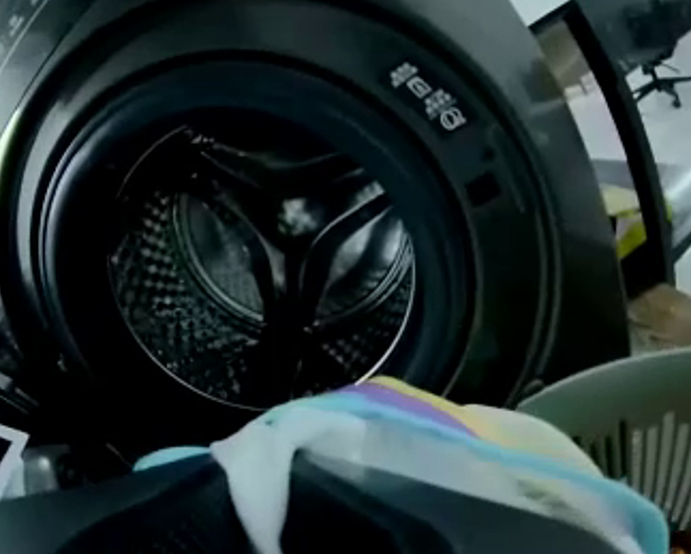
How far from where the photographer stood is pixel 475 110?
186 mm

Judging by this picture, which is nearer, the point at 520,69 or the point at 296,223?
the point at 520,69

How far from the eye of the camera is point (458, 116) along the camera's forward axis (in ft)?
0.616

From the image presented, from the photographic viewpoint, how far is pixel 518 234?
0.214 meters

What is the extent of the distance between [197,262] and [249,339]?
0.212 meters

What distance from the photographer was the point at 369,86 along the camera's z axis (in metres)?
0.181

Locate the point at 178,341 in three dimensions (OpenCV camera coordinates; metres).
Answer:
(-0.295, 0.116, 0.516)

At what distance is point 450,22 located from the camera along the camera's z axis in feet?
0.531

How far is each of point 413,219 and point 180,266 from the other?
0.578 meters

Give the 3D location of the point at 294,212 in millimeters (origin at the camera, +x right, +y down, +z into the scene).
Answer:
(-104, -135, 661)

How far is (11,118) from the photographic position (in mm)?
153

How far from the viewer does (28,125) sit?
0.525ft

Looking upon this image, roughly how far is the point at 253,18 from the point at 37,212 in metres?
0.229

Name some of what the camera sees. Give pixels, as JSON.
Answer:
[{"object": "multicoloured cloth", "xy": [478, 450]}]

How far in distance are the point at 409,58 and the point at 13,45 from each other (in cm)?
28.9

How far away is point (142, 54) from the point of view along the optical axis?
0.161 m

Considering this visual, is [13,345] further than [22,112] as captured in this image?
Yes

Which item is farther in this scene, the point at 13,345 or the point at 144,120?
the point at 13,345
